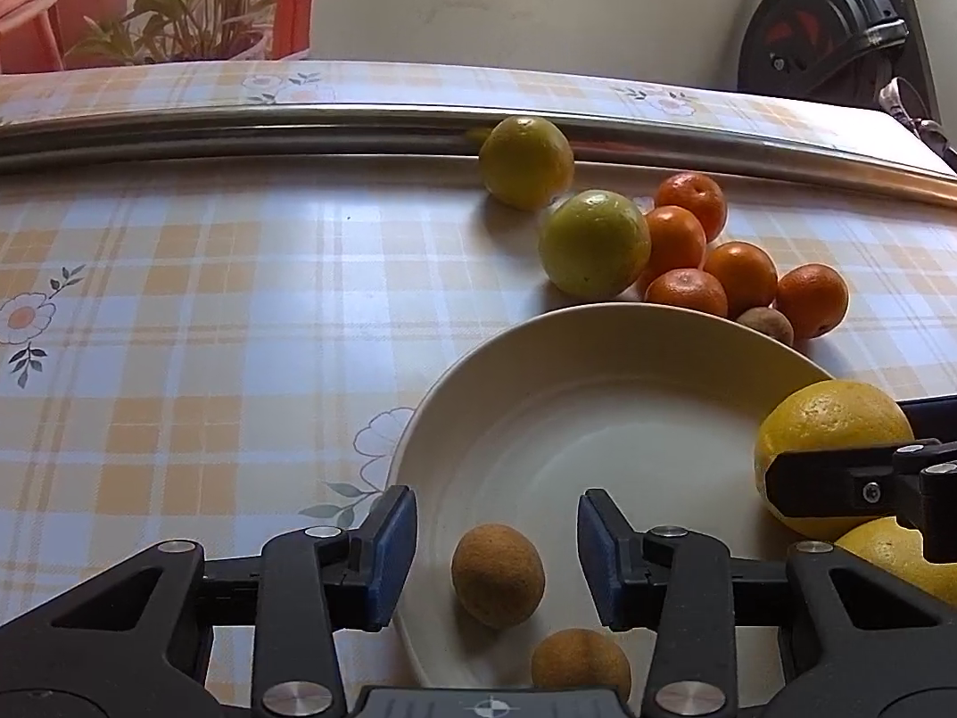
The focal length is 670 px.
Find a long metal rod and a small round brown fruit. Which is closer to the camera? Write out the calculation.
Long metal rod: pixel (260, 129), depth ≈ 32.2 cm
Small round brown fruit: pixel (498, 576), depth ≈ 16.8 cm
Depths: 16.8 < 32.2
Closer to the camera: small round brown fruit
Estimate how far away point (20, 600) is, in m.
0.157
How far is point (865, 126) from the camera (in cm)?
55.8
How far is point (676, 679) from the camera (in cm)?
6.4
